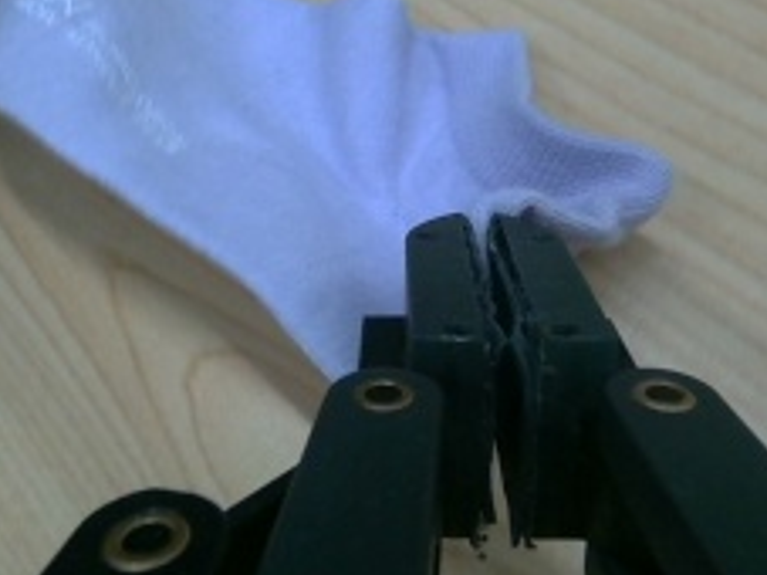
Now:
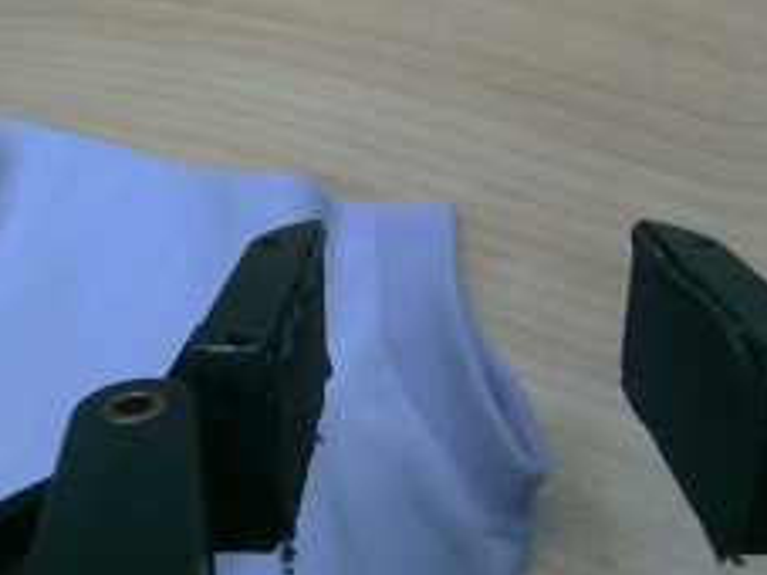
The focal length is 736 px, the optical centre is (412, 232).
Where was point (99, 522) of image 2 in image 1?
on the gripper
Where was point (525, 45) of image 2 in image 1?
out of view
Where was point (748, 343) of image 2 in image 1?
on the gripper
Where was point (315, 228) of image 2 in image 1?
on the gripper
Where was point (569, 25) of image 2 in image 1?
out of view
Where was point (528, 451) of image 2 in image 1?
out of view
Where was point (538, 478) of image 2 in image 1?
out of view
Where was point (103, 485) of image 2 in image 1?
on the gripper
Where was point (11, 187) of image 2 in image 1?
out of view
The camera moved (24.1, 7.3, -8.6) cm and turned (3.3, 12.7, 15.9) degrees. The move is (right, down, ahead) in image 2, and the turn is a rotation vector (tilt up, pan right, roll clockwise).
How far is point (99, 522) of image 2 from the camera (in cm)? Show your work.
Same point in image 1: it moves with the camera, so can't triangulate
Depth by eye ≈ 5.5 cm
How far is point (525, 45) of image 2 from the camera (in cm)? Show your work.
Same point in image 1: out of view, so can't triangulate
Depth by eye ≈ 18.9 cm
